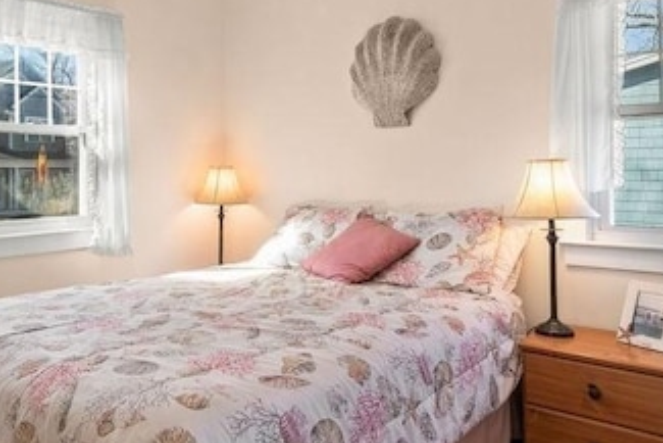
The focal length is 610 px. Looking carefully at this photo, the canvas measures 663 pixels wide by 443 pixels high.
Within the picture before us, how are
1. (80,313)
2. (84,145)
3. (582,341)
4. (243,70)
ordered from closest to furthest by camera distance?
(80,313) → (582,341) → (84,145) → (243,70)

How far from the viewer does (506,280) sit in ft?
9.08

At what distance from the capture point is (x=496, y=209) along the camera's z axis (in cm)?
300

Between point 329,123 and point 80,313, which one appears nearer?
point 80,313

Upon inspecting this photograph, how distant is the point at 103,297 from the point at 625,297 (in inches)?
82.9

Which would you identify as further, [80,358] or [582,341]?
[582,341]

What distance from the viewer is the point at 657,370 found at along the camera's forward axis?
2.21m

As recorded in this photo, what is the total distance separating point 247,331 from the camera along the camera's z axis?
78.4 inches

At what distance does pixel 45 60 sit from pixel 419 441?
105 inches

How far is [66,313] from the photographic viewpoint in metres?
2.11

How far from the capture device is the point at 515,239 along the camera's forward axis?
9.42ft

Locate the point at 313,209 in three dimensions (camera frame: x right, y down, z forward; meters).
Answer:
(-0.12, -0.08, 3.54)

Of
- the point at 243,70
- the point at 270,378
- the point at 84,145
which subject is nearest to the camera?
the point at 270,378

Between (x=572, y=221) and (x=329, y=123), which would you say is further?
(x=329, y=123)

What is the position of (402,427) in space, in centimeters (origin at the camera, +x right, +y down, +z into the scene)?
(20, 60, 190)

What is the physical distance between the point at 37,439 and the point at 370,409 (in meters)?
0.86

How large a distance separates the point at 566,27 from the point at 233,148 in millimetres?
2217

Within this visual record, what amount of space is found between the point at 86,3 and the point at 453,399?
2.72 m

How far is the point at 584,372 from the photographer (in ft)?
7.78

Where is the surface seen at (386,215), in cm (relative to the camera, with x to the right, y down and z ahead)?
(27, -4, 325)

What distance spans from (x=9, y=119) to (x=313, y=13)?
1.84 meters

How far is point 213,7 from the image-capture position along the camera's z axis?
398 cm

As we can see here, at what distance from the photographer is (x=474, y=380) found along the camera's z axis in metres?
2.27
